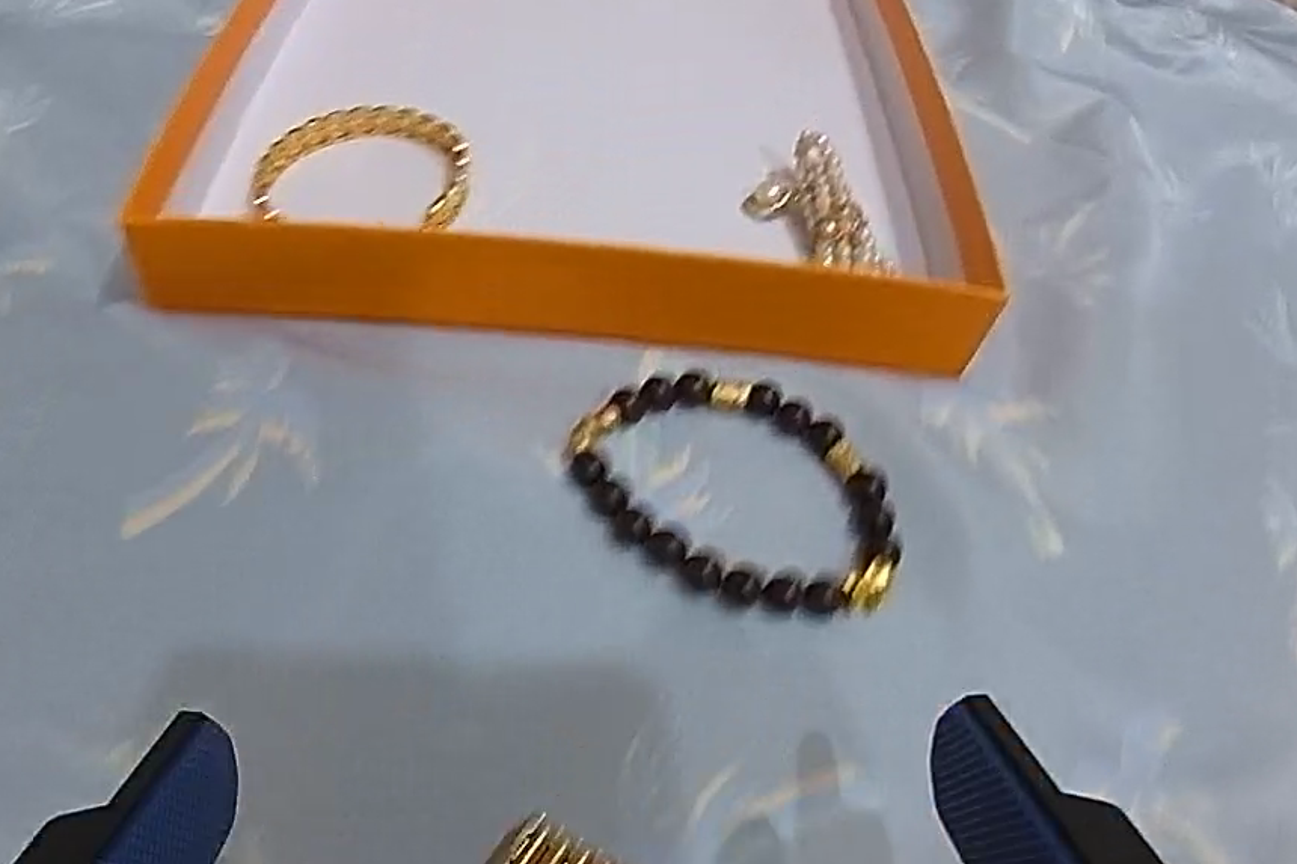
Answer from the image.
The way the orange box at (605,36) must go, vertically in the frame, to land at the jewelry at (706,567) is down.
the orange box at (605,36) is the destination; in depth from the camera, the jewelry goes farther
